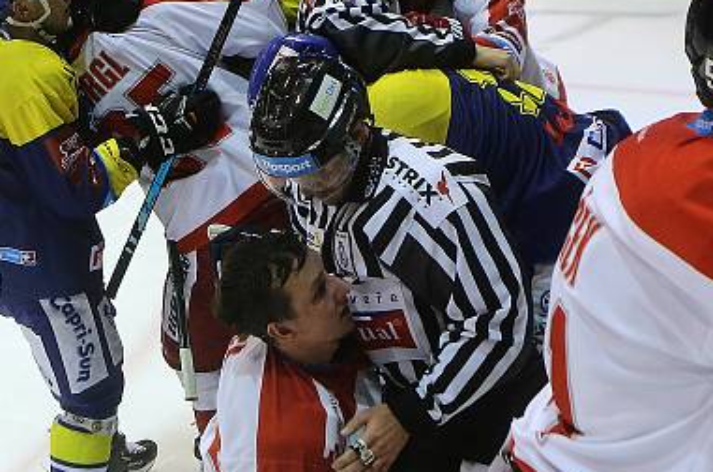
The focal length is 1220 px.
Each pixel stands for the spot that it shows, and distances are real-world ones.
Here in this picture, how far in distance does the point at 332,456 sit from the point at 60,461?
1.24 m

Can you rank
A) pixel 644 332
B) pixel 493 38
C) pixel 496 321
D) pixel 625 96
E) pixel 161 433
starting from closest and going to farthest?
1. pixel 644 332
2. pixel 496 321
3. pixel 493 38
4. pixel 161 433
5. pixel 625 96

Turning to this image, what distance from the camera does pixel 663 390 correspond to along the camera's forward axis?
1.07 metres

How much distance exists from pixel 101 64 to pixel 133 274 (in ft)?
6.81

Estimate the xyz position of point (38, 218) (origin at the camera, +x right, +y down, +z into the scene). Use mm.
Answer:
(-727, -39, 2841)

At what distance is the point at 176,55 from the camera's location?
2842mm

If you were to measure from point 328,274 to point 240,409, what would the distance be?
26cm

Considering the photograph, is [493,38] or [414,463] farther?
[493,38]

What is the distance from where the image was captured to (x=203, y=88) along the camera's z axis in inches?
107

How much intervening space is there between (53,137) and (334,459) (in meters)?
1.10

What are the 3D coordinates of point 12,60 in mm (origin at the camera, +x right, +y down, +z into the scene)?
(-728, -369, 2649)

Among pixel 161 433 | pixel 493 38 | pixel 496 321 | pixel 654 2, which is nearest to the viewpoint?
pixel 496 321

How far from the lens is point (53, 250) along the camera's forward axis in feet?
9.39

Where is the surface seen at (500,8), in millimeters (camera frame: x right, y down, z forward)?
(365, -574, 3100)

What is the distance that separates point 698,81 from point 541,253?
1.26 metres

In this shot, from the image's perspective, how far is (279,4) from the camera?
3.08 metres

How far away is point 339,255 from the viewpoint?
2028 mm

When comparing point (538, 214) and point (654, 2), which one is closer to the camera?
point (538, 214)

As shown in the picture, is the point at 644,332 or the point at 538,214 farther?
the point at 538,214

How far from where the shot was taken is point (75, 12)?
2.78 metres

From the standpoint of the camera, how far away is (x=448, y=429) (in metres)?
2.04

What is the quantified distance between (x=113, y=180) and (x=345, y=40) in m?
0.61

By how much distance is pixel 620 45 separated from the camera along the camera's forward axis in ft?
21.8
